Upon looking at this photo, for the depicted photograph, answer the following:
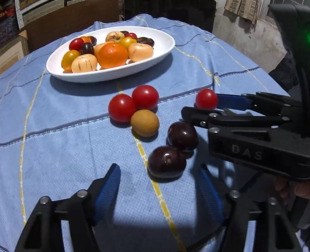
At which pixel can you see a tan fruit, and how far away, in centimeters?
(144, 122), 12.9 centimeters

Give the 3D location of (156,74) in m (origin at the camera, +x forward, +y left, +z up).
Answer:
(0.215, -0.002, 0.082)

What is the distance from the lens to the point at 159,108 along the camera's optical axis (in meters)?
0.17

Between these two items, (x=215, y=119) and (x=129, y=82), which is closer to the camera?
(x=215, y=119)

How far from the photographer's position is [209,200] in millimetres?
79

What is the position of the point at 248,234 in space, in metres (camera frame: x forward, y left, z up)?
(0.083, -0.093, -0.107)

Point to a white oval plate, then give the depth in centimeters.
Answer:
[160,49], 25.3 centimeters

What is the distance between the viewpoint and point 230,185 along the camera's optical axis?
11.6 cm

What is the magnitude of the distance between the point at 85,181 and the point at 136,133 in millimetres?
73

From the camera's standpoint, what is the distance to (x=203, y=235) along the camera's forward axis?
0.09 meters

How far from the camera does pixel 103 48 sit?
17.6 cm

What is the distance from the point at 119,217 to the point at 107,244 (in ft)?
0.09

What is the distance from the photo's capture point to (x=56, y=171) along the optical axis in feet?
0.37

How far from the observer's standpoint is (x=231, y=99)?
0.496 feet

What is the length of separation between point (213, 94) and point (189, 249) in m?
0.17

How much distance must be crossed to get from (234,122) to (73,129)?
0.16m

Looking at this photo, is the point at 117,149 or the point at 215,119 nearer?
the point at 215,119

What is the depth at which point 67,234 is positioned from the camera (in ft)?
0.26

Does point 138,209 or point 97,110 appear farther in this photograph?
point 97,110
